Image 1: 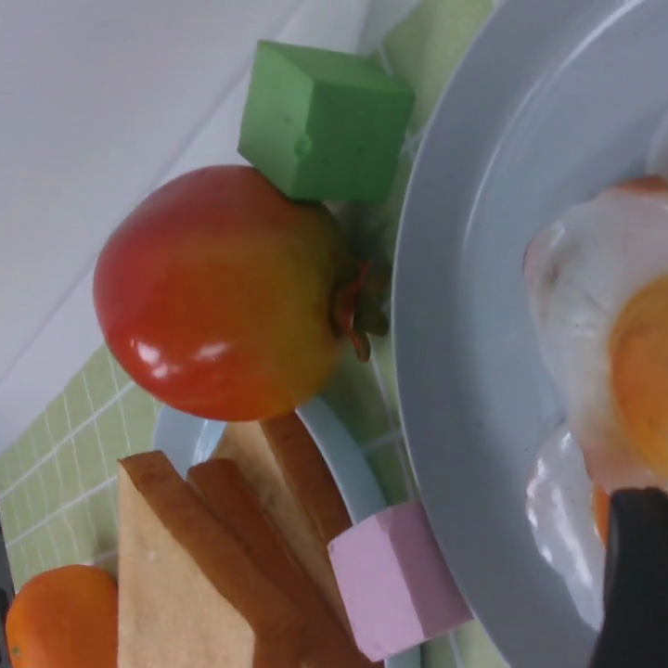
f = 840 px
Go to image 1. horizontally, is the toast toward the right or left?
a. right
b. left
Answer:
b. left
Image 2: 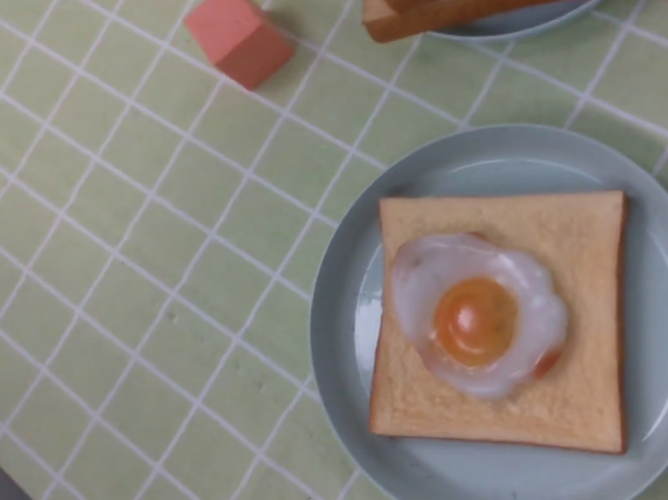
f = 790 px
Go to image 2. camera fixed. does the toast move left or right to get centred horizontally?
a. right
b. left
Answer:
b. left
